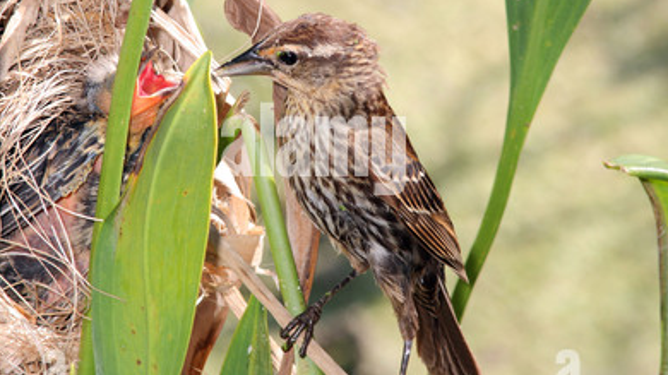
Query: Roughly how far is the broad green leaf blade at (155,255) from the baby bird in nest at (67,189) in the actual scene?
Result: roughly 143 mm
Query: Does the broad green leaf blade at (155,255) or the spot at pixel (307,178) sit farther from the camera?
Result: Probably the spot at pixel (307,178).
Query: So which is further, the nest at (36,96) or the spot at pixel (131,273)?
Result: The farther one is the nest at (36,96).
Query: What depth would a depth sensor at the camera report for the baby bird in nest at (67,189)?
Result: It's about 568 mm away.
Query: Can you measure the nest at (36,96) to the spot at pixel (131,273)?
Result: About 142 mm.
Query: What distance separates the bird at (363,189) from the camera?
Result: Approximately 563 mm.
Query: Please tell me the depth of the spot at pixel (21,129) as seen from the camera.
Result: Approximately 547 mm.
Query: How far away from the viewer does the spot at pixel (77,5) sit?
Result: 547 mm from the camera.
